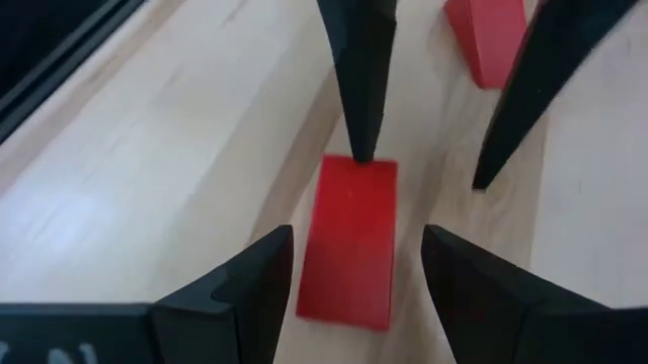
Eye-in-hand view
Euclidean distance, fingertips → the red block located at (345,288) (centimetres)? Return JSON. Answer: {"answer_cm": 1.7}
